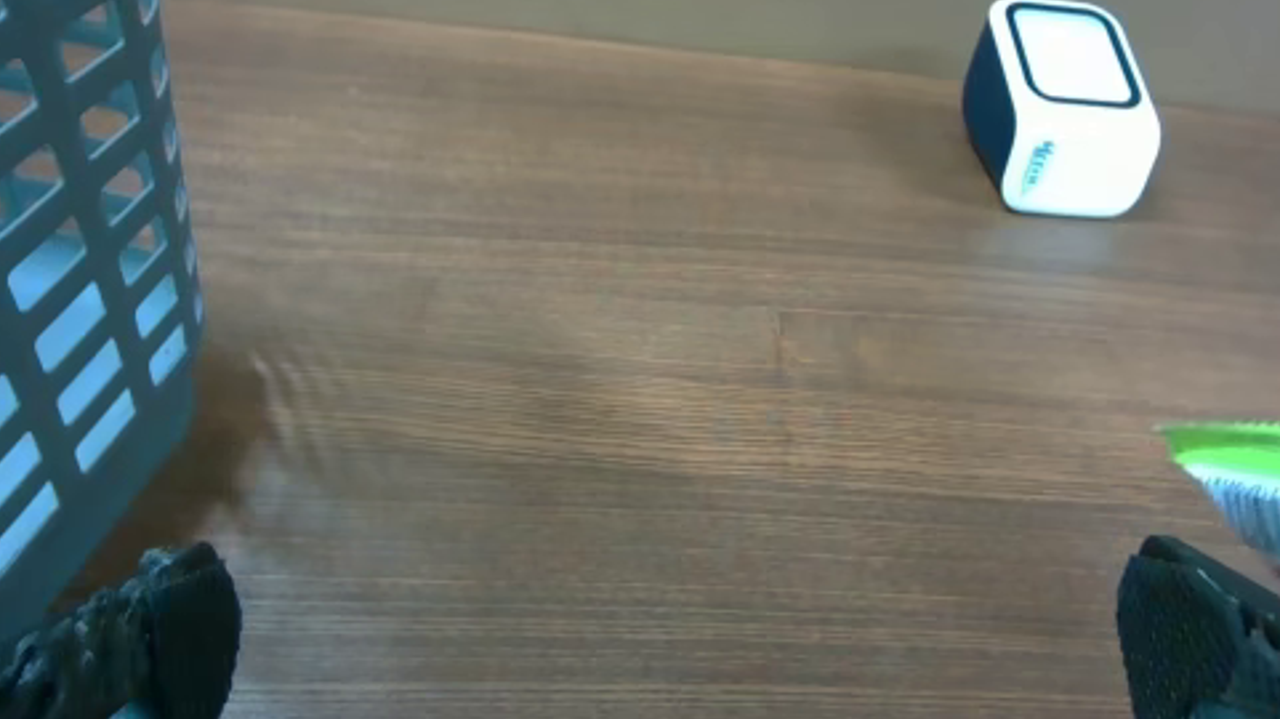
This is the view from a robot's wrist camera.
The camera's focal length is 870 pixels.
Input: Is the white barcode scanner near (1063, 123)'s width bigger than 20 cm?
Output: no
